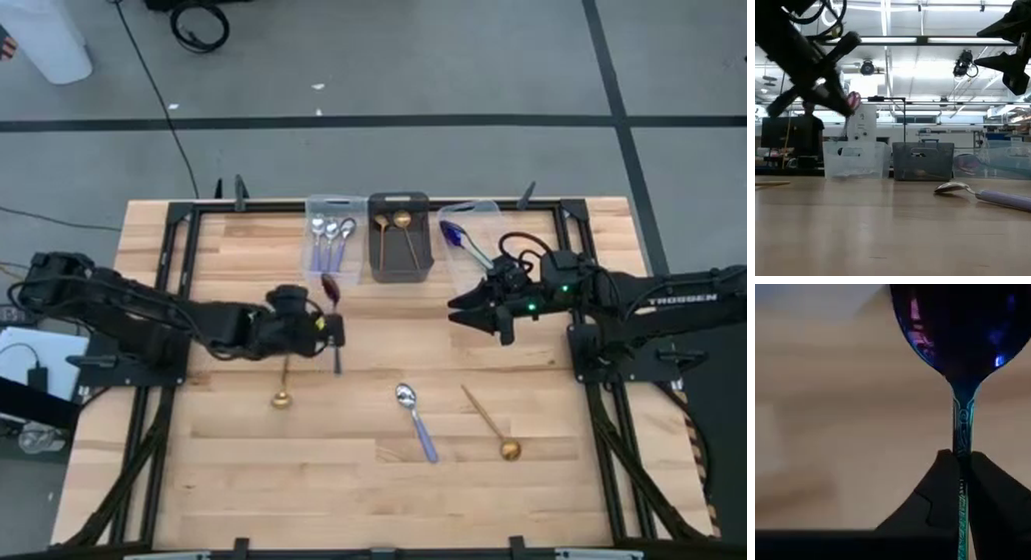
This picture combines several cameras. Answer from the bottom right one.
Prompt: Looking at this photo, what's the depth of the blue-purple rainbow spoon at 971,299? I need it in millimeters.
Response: 85mm

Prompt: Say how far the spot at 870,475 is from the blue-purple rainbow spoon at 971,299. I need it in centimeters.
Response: 15.3cm

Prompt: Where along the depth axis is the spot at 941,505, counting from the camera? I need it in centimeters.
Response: 6.8cm

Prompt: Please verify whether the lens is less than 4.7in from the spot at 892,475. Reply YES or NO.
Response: NO

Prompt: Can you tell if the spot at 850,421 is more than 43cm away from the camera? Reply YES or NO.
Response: NO

